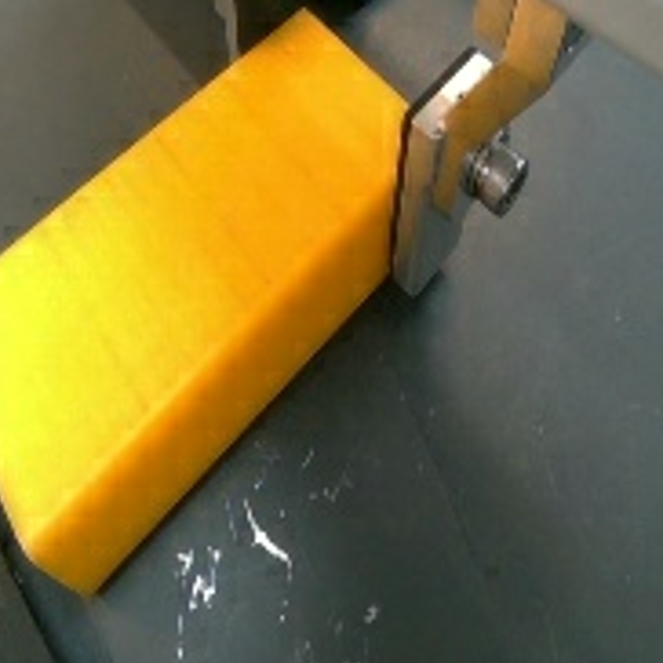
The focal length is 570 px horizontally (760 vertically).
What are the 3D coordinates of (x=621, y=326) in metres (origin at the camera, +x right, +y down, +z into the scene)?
(0.072, -0.001, 0.143)

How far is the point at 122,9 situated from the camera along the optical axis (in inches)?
7.04

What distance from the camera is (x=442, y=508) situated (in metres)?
0.127

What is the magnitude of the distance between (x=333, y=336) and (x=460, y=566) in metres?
0.048

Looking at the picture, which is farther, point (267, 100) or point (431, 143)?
point (267, 100)

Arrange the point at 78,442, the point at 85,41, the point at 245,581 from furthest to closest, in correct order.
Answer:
the point at 85,41
the point at 245,581
the point at 78,442

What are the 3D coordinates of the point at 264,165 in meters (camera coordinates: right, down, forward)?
(-0.014, -0.026, 0.118)

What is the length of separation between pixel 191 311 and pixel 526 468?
0.078 meters

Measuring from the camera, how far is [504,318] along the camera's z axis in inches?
5.62

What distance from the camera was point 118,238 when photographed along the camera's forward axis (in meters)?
0.112

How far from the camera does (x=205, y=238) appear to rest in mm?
112

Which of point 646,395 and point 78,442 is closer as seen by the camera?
point 78,442

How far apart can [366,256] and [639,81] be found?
4.19 inches

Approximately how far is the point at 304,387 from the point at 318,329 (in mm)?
12

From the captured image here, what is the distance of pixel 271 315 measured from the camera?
109 millimetres

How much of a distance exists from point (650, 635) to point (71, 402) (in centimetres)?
11.8

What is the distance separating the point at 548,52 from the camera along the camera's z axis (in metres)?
0.090

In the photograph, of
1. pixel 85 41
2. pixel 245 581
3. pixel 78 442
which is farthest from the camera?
pixel 85 41

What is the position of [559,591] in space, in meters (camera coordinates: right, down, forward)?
(0.047, 0.040, 0.122)

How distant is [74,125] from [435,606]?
13.7 centimetres

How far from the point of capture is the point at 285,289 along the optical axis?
0.109 meters

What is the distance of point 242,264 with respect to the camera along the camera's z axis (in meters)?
0.110

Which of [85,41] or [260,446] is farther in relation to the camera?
[85,41]
